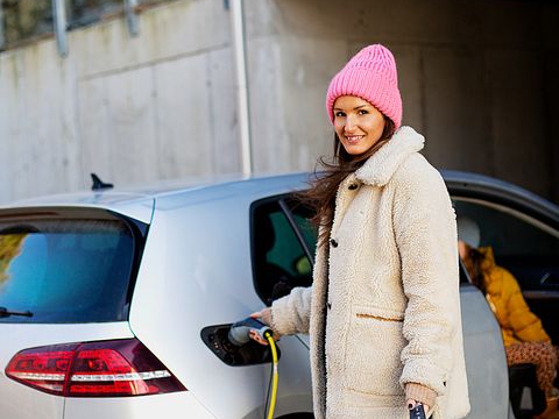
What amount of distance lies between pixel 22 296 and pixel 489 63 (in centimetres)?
746

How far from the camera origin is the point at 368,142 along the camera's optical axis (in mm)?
3165

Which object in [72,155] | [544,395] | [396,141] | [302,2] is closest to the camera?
[396,141]

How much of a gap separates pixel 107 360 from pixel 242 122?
213 inches

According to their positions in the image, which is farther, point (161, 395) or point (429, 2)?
point (429, 2)

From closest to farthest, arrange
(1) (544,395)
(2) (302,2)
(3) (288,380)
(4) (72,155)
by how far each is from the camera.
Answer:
(3) (288,380) < (1) (544,395) < (2) (302,2) < (4) (72,155)

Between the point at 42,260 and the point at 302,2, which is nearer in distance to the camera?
the point at 42,260

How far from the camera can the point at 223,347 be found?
354 cm

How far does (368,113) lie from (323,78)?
5.87 meters

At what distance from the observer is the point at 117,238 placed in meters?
3.68

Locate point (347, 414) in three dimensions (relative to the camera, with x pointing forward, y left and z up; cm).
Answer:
(308, -19, -59)

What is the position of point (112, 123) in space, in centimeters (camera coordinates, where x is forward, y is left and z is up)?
(1052, 163, 84)

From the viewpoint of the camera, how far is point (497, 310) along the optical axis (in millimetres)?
5045

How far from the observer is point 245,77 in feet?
28.3

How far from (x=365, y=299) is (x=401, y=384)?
26 cm

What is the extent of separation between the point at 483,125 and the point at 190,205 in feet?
22.8

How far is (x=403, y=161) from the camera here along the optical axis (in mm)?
3081

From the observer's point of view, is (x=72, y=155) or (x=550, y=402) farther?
(x=72, y=155)

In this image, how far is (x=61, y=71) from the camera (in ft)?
36.2

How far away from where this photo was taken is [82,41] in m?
10.7

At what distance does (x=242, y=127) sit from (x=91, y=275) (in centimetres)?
510

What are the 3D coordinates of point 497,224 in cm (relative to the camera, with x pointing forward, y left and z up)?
(969, -197, -13)

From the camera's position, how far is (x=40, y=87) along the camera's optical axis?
11.3m
